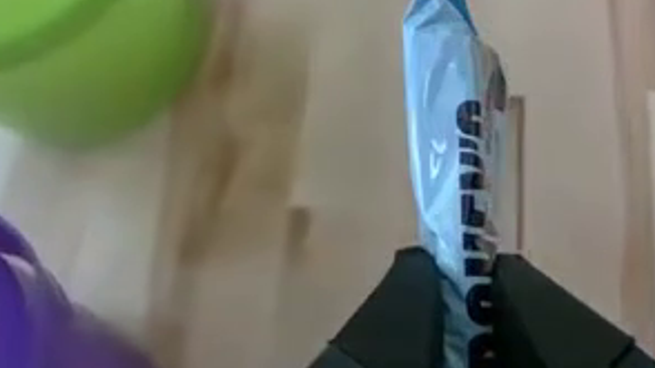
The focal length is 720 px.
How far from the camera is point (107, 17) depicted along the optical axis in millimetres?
254

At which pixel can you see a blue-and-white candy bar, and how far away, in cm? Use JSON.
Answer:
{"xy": [457, 174], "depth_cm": 9.9}

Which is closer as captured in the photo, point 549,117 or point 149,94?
point 549,117

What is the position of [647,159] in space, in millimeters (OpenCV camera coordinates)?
(111, -8, 241)

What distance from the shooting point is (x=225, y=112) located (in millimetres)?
303

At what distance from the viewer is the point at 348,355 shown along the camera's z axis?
0.07 meters

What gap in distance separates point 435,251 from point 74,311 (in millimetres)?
154

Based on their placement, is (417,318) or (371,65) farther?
(371,65)

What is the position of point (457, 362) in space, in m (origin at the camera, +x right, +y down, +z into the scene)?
(0.017, 0.023, 0.092)

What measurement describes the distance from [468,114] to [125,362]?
177 millimetres

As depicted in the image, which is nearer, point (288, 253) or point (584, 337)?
point (584, 337)

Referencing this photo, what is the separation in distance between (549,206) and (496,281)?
0.16m

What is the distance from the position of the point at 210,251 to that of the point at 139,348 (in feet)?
0.14

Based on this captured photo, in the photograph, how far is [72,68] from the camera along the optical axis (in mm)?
260

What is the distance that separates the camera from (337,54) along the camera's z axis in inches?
11.67

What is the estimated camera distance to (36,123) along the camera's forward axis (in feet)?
0.94

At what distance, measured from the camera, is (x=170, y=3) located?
28.3 cm

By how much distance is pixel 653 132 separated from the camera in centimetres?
24.3
